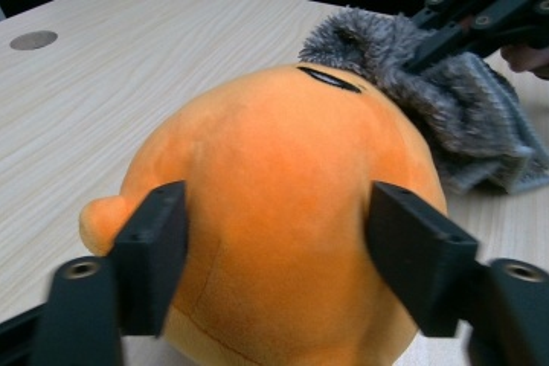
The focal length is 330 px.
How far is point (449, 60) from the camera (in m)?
0.149
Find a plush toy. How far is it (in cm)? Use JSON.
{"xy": [284, 189], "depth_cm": 8.6}
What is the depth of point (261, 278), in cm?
8.4
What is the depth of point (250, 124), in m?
0.090
